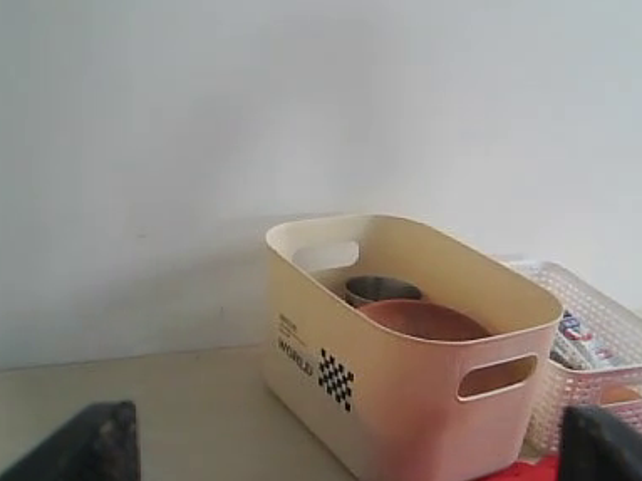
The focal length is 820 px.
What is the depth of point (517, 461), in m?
0.67
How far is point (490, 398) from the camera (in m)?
0.60
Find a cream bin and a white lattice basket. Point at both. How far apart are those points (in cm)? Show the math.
Cream bin: pixel (409, 382), depth ≈ 56.8 cm
White lattice basket: pixel (629, 366), depth ≈ 67.2 cm
Difference across the image ≈ 18.6 cm
Depth difference = 67.2 - 56.8 = 10.4 cm
Total distance = √(difference across the image² + depth difference²) = √(18.6² + 10.4²) = 21.3 cm
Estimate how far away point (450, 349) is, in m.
0.55
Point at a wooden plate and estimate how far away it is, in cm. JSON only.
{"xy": [421, 317], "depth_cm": 69.5}
